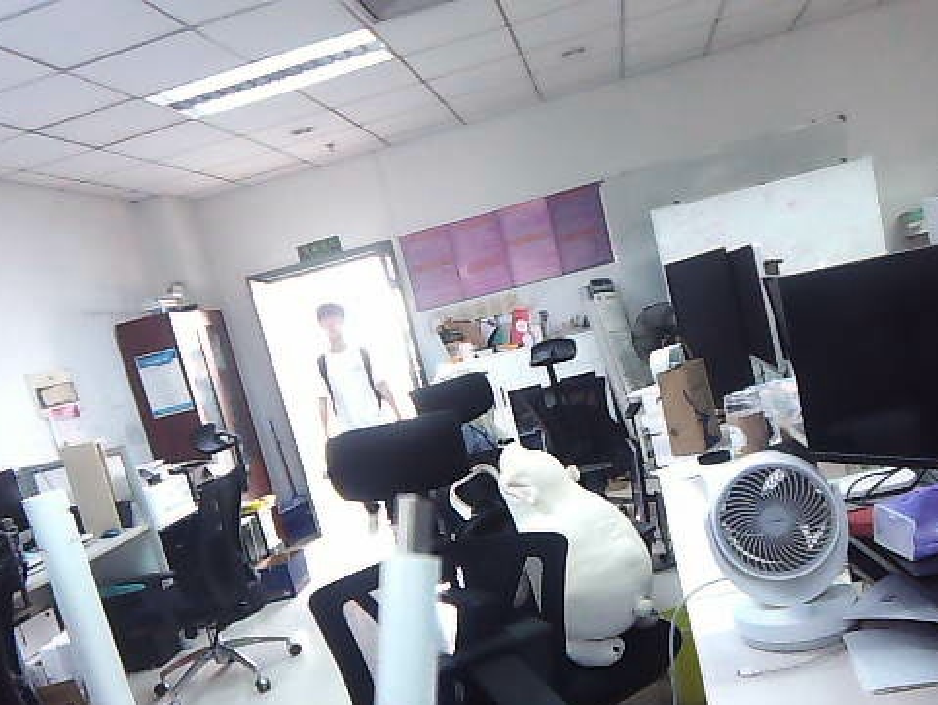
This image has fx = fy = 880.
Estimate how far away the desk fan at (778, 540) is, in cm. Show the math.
Physical span: about 32.4 cm
Edge pixels: (771, 451), (787, 649)
Span in the image = sqrt((787 - 771)^2 + (649 - 451)^2) = 199 px
Depth = focal length * physical span / span in the image = 880 * 32.4 / 199 = 143.3 cm
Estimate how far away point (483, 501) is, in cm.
261.3
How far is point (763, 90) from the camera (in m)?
6.33
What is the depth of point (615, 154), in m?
6.56
